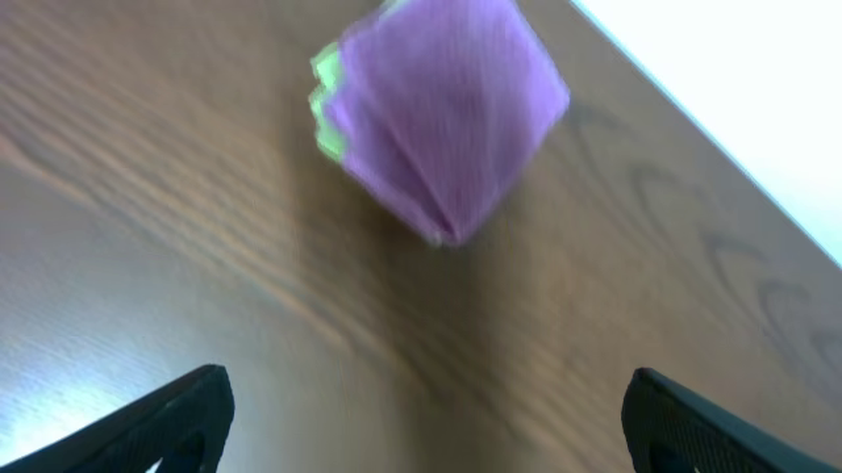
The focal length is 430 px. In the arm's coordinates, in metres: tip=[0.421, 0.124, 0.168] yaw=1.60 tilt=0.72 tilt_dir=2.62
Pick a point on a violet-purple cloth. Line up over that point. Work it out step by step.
Violet-purple cloth: pixel (445, 107)
Spot straight below the gripper: (299, 331)
Error right in the picture: about 0.060 m
Error up in the picture: about 0.121 m
Picture right, in the arm's axes = (cos(yaw), sin(yaw)) = (cos(1.60), sin(1.60)) = (-0.029, 1.000)
Picture up, in the arm's axes = (-sin(yaw), cos(yaw)) = (-1.000, -0.029)
Move = error right * picture right + error up * picture up = 0.060 * (-0.029, 1.000) + 0.121 * (-1.000, -0.029) = (-0.123, 0.056) m
Target = tip + move = (0.421, 0.124) + (-0.123, 0.056) = (0.298, 0.180) m
Distance to move = sqrt((-0.123)^2 + 0.056^2) = 0.135 m
Lined up already (within 0.02 m)? 0.135 >= 0.02, so no
